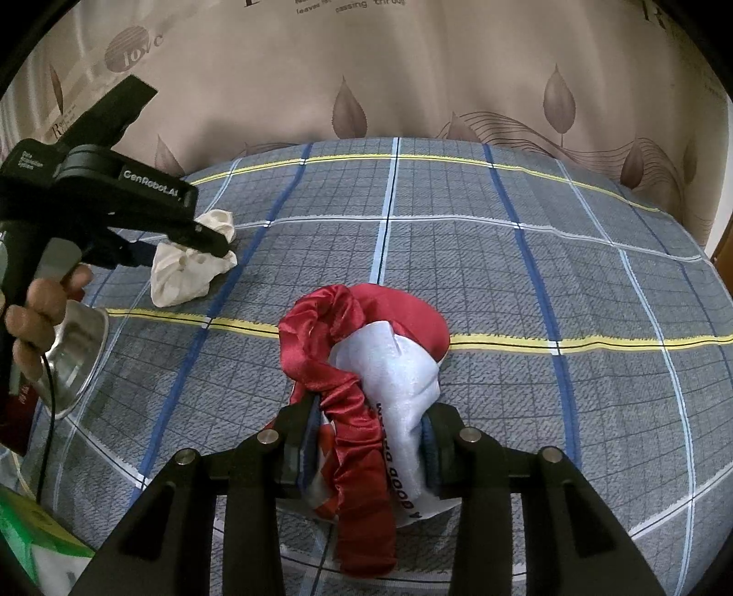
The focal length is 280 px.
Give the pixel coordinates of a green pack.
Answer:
[28, 532]

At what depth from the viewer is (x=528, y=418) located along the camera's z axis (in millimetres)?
106

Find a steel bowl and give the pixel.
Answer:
(73,357)

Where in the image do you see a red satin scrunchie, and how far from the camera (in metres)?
[321,334], 0.103 metres

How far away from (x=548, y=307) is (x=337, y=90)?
0.309 metres

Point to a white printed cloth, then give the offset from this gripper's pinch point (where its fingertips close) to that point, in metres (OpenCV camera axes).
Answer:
(394, 366), offset (0.009, -0.017, -0.034)

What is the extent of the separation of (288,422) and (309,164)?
285 millimetres

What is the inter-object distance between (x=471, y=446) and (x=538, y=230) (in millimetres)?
190

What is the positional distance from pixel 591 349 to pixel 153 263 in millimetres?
299

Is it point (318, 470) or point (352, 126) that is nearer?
point (318, 470)

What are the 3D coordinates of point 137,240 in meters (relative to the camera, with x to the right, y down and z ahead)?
(-0.291, -0.091, 0.266)

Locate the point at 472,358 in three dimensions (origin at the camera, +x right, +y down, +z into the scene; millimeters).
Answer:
(52, 23, 130)

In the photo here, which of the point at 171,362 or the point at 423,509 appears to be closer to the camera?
the point at 423,509

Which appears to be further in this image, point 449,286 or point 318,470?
point 449,286

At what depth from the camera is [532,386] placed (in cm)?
11.5

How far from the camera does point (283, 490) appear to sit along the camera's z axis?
0.062 meters

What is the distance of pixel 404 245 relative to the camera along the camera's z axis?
18.8cm

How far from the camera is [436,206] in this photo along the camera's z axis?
21.4 centimetres

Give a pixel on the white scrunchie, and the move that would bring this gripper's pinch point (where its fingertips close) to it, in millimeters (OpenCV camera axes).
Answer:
(183, 275), offset (-129, -61, 40)

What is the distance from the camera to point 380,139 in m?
0.285

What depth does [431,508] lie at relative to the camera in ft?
0.249

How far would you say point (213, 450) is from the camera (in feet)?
0.361
